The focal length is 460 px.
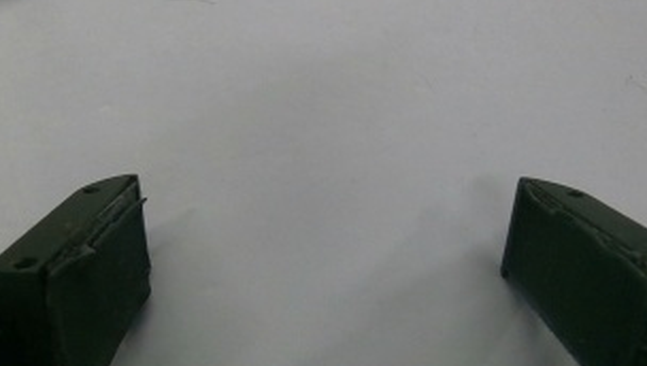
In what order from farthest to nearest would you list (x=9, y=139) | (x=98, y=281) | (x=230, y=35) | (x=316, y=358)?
(x=230, y=35)
(x=9, y=139)
(x=316, y=358)
(x=98, y=281)

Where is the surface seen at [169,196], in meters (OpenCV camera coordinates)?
(-0.038, 0.003, 0.111)

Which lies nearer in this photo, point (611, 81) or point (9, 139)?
point (9, 139)

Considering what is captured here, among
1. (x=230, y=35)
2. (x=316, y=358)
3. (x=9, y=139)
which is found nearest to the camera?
(x=316, y=358)

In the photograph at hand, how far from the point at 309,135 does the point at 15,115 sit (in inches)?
3.08

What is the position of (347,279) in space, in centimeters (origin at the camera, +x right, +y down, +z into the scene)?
(0.5, 2.2, 10.4)

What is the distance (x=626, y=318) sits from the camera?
0.067 meters

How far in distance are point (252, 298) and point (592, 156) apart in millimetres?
96

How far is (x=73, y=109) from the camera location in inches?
4.77

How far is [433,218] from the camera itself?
0.113 m

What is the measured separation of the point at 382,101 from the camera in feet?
0.424

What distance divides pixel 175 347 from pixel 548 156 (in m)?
0.103

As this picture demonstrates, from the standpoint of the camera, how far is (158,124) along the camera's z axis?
0.121 m

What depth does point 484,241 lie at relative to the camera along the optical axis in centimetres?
11.1

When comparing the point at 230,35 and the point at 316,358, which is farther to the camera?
the point at 230,35

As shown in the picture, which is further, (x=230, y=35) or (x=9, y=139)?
(x=230, y=35)

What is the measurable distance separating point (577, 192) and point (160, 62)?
0.356ft

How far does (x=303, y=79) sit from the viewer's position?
5.17 inches

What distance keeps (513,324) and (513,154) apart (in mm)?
45

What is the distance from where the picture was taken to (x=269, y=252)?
0.106 meters

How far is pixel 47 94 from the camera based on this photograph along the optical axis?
0.123 meters

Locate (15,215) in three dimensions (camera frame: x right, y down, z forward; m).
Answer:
(-0.074, 0.008, 0.106)

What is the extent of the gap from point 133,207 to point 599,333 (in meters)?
0.081
